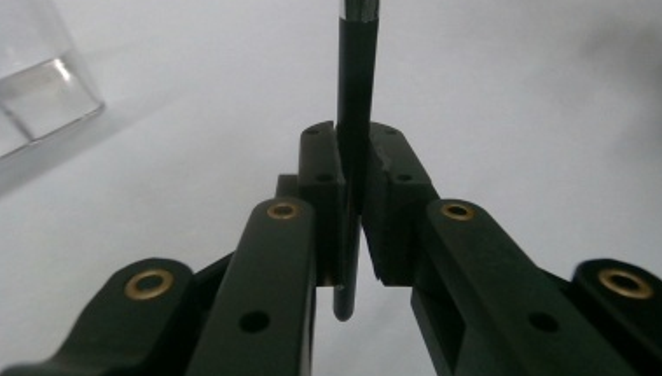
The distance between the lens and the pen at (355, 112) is 4 inches.
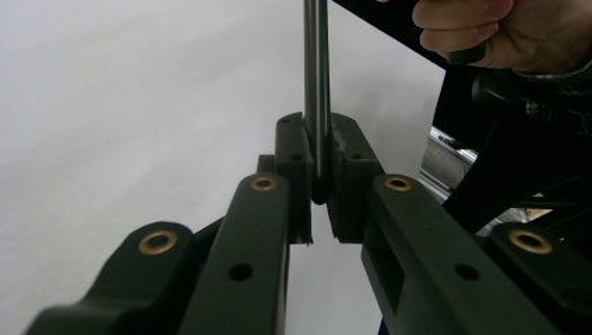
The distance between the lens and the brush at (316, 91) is 4 inches.
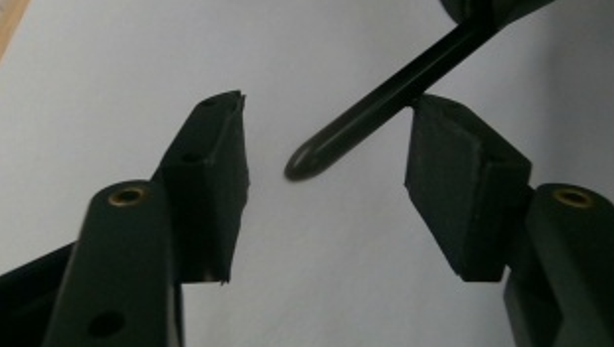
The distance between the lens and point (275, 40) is 10 inches.
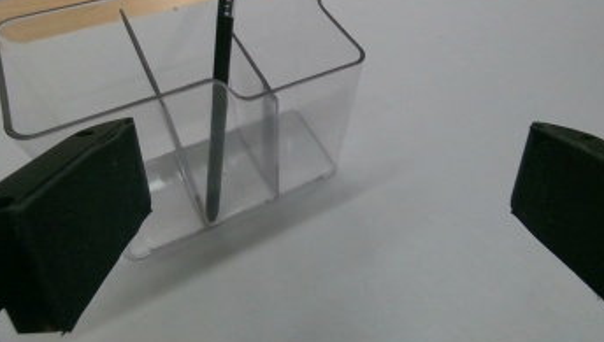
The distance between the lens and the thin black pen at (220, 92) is 5 inches.
